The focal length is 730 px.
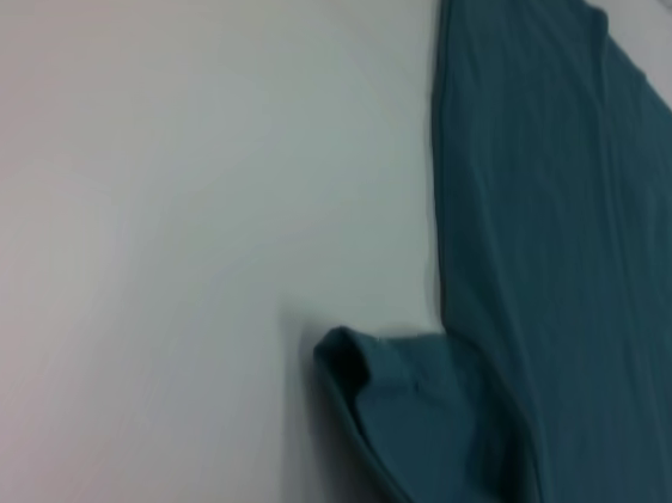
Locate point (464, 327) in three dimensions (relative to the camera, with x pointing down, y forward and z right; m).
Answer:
(0.029, 0.278, 0.049)

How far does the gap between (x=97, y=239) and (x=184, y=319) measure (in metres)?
0.030

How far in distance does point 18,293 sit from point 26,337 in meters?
0.010

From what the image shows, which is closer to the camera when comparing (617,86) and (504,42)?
(504,42)

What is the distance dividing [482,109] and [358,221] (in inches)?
5.82

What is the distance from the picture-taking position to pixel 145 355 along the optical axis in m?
0.175

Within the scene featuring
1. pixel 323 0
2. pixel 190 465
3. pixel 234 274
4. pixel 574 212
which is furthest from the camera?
pixel 574 212

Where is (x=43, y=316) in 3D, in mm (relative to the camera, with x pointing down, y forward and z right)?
(14, 161, -64)

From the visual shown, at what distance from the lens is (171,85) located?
222 millimetres

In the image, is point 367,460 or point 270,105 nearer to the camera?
point 367,460

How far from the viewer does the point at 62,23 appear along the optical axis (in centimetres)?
20.3

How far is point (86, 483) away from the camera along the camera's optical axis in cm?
15.2

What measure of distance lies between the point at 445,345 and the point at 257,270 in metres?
0.086

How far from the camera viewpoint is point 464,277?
290 mm

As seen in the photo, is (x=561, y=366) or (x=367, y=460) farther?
(x=561, y=366)

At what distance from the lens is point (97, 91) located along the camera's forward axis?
0.658ft

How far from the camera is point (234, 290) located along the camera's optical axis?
205 mm

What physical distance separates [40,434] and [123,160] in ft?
0.256

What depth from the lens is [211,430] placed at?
0.587 feet

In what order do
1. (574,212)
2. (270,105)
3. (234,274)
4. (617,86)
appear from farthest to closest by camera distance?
(617,86)
(574,212)
(270,105)
(234,274)

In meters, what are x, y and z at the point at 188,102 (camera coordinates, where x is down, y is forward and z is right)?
(-0.046, 0.225, -0.045)

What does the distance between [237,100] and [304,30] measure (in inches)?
2.54

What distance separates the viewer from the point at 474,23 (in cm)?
41.6
